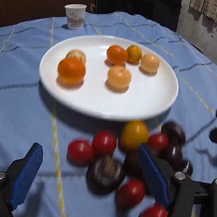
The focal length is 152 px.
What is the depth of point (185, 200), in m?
0.051
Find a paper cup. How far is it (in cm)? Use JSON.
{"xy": [75, 16], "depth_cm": 43.5}
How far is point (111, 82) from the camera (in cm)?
24.7
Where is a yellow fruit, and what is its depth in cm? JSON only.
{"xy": [134, 132], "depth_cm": 17.4}
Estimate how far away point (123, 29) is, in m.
0.503
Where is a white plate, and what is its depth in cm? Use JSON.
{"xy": [103, 97], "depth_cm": 24.6}
